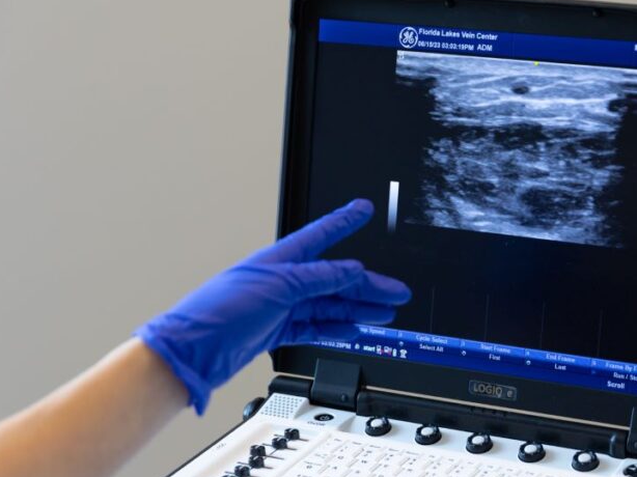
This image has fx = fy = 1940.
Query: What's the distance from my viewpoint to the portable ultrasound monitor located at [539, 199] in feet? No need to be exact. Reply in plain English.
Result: 4 feet, roughly.
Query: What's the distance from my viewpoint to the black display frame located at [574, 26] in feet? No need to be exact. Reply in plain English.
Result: 4 feet, roughly.
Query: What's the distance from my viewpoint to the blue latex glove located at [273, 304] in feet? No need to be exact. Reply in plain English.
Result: 4 feet, roughly.
